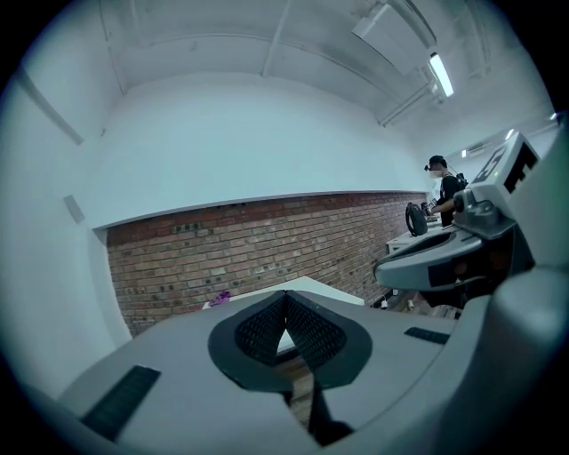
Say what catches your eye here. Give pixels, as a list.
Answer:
- person (445, 183)

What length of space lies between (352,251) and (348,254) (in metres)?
0.068

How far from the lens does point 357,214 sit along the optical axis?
1430 millimetres

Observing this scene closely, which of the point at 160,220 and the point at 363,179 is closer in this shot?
the point at 160,220

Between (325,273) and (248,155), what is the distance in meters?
1.200

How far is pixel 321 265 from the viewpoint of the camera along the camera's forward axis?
3.845ft

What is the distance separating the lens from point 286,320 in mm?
99

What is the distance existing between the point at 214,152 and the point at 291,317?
1090 mm

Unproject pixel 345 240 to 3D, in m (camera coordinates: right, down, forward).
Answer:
(0.633, 0.141, 1.309)

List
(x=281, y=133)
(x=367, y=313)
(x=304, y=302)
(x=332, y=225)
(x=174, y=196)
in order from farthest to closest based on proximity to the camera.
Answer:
(x=332, y=225)
(x=281, y=133)
(x=174, y=196)
(x=304, y=302)
(x=367, y=313)

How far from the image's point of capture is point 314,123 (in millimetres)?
1217

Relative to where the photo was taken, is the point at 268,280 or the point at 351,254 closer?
the point at 268,280

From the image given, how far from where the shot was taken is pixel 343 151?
51.18 inches

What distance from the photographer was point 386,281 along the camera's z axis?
0.088m

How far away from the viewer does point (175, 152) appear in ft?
2.421

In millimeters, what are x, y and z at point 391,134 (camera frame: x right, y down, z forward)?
(2260, -1941, 2036)

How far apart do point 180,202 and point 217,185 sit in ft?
0.881

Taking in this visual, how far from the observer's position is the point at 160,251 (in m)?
0.755
